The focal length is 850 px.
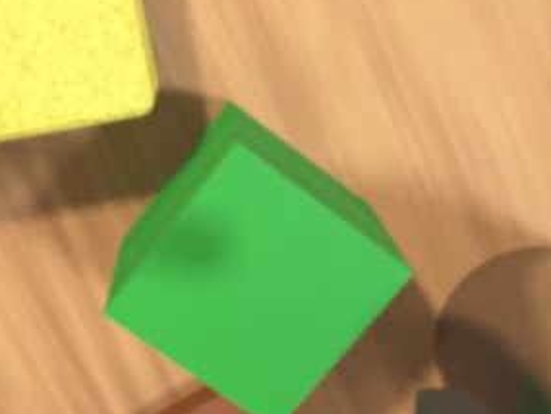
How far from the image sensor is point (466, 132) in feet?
0.805

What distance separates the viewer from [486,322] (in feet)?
0.743

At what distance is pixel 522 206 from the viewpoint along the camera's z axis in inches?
9.98

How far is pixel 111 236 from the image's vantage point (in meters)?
0.246

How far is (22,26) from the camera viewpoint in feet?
0.624

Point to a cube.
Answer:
[254, 267]

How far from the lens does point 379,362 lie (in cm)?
26.5

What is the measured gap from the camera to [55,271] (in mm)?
248

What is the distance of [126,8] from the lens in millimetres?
192
